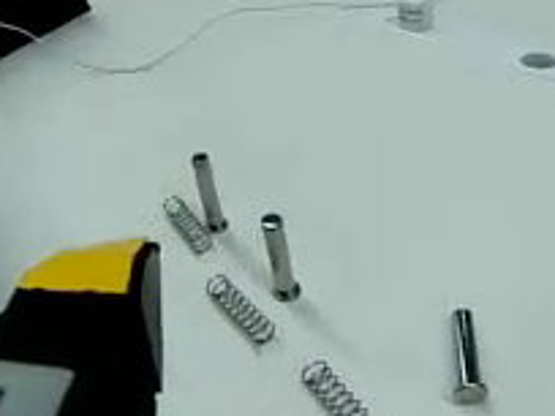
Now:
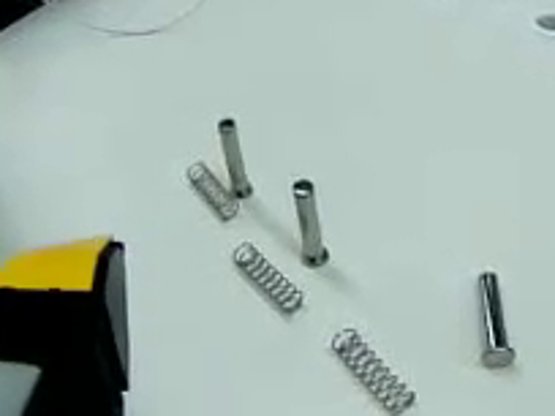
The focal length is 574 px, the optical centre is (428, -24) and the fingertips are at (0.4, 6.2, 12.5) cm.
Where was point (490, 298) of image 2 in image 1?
[463, 334]
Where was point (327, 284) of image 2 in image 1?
[298, 317]
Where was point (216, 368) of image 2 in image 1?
[186, 396]
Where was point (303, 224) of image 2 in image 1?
[273, 258]
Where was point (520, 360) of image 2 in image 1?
[493, 396]
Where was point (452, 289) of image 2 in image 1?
[427, 324]
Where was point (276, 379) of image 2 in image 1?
[247, 412]
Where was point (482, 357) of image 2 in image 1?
[454, 393]
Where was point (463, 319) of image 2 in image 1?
[436, 354]
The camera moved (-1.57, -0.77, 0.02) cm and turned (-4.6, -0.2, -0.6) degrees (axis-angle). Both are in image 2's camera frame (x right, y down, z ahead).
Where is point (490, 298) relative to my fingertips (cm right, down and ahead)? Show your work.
In image 1: (463, 334)
Lens distortion: too large to triangulate
Estimated depth ~ 27.3 cm
Right of the camera ~ 3.3 cm
Down from the camera ~ 17.3 cm
From the fingertips = (right, down, depth) - fingertips = (3.3, 17.3, 27.3) - (0.4, 6.2, 12.5) = (2.9, 11.1, 14.8) cm
Between the fingers? no
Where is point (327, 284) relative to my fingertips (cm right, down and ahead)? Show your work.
In image 1: (298, 317)
Lens distortion: too large to triangulate
Estimated depth ~ 29.0 cm
Right of the camera ~ -5.7 cm
Down from the camera ~ 17.5 cm
From the fingertips = (right, down, depth) - fingertips = (-5.7, 17.5, 29.0) - (0.4, 6.2, 12.5) = (-6.1, 11.3, 16.5) cm
Between the fingers? no
